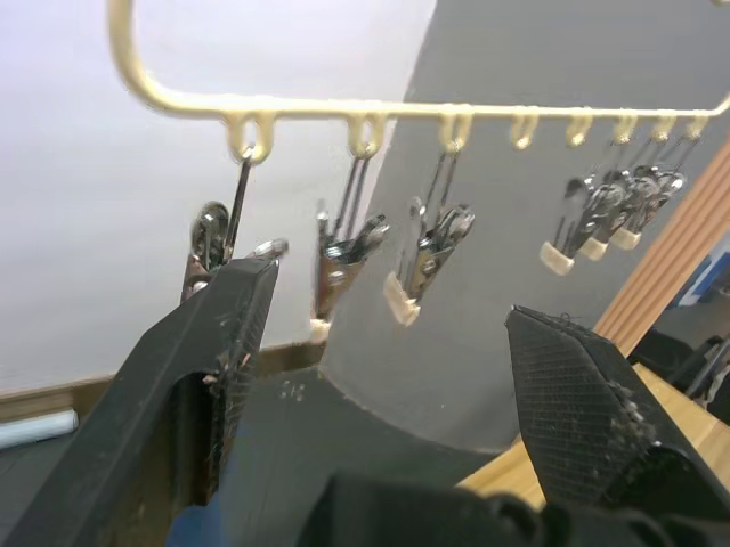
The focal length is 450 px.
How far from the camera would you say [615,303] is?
0.525m

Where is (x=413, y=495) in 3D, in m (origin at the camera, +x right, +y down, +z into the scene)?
(0.006, 0.027, 0.053)

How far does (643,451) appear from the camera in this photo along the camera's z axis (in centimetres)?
6.3

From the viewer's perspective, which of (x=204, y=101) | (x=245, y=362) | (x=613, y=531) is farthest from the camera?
(x=204, y=101)

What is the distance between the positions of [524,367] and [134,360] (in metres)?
0.076

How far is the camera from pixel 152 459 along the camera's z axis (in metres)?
0.062

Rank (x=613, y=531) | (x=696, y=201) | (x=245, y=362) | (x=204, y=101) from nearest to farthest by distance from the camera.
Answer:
(x=613, y=531)
(x=245, y=362)
(x=204, y=101)
(x=696, y=201)

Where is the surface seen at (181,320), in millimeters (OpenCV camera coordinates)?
(-30, 8, 73)

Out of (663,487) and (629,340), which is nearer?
(663,487)

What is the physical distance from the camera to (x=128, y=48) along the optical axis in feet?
0.414

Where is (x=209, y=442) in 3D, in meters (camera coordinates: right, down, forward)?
(-0.024, 0.026, 0.069)

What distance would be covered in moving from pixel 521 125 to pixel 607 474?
198 millimetres

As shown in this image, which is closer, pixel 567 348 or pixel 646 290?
pixel 567 348

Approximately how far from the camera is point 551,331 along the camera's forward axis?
0.297 ft

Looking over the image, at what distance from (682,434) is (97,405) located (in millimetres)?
86

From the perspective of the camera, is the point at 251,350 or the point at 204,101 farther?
the point at 204,101

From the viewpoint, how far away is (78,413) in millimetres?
887

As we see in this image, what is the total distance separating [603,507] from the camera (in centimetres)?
6.8

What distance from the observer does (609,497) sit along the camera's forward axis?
0.067m

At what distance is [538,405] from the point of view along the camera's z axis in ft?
0.286

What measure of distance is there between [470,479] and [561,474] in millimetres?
326

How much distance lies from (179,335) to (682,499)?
76mm

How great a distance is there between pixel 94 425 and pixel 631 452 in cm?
7.8
